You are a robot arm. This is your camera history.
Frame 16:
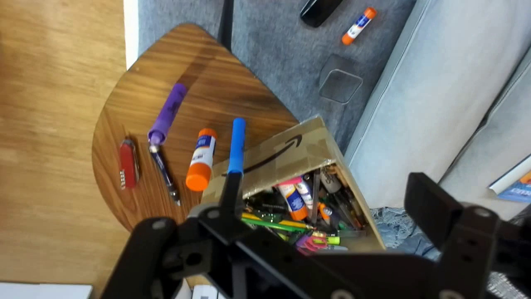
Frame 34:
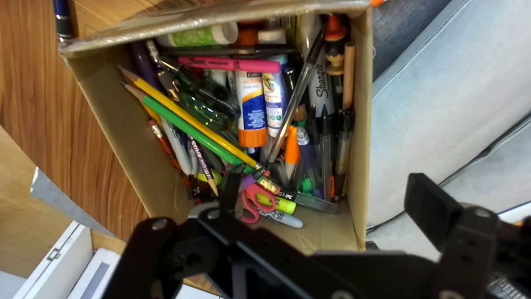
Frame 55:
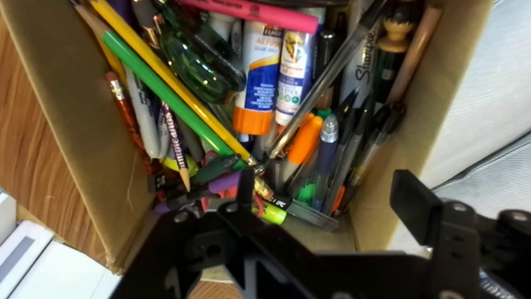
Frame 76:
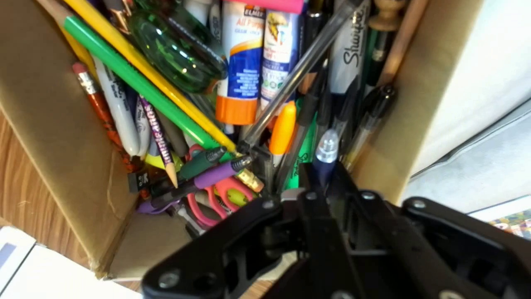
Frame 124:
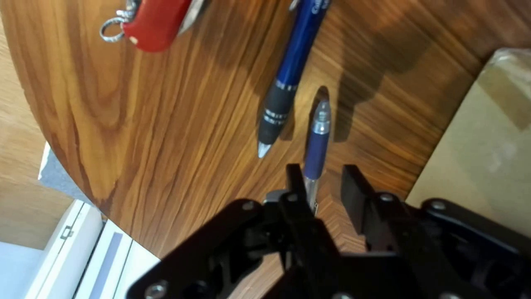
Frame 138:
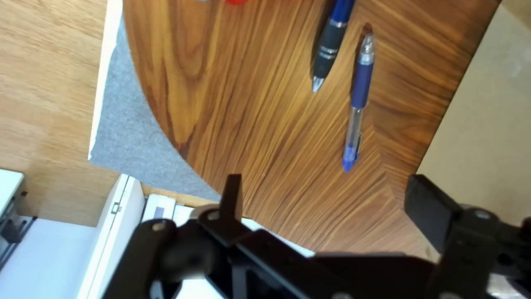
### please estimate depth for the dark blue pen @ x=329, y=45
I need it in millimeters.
182

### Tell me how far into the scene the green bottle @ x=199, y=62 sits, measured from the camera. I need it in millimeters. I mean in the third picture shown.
161

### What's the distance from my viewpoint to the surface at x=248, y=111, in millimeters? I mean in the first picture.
411

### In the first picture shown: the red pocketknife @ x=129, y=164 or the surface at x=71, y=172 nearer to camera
red pocketknife @ x=129, y=164

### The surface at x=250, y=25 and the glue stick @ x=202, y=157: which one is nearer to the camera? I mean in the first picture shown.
glue stick @ x=202, y=157

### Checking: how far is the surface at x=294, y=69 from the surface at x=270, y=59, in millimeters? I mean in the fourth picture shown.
15

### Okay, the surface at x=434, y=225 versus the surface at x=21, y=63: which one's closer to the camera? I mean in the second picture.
surface at x=434, y=225

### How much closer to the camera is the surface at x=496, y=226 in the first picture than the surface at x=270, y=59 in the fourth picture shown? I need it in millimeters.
75

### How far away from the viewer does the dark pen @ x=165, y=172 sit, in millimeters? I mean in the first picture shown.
472

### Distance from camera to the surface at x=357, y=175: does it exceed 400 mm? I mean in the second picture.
No.

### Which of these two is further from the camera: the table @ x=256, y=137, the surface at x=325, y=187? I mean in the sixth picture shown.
surface at x=325, y=187

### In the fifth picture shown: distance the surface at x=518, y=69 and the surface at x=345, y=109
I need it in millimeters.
72

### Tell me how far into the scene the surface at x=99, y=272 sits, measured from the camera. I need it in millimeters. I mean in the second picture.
1909

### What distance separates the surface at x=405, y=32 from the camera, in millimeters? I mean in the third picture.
164

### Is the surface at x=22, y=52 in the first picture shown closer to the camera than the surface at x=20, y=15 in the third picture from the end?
No.

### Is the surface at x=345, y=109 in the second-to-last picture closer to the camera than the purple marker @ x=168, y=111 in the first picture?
Yes.

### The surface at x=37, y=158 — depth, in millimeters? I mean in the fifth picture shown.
1480

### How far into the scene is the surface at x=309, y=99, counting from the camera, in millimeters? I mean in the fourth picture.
191

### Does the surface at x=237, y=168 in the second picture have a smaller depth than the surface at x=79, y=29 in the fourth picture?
No.

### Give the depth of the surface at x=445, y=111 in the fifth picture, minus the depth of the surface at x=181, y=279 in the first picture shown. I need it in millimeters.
47

